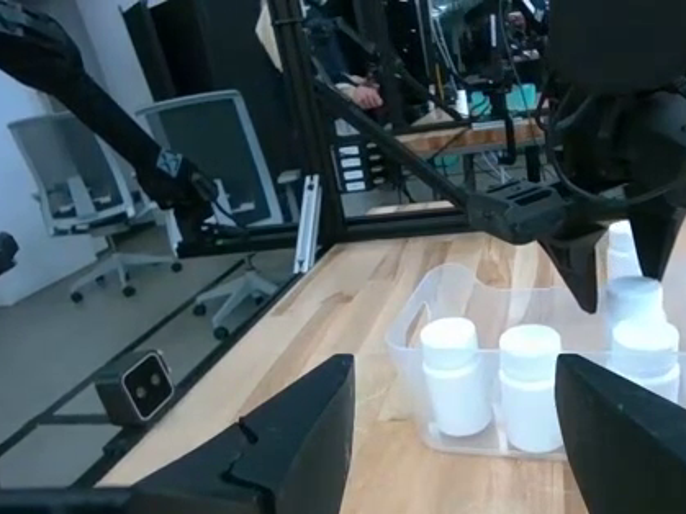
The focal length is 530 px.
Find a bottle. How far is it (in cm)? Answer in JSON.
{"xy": [529, 342], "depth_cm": 30.6}
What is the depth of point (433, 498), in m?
0.313
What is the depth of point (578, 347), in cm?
42.5
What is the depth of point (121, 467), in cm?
38.6
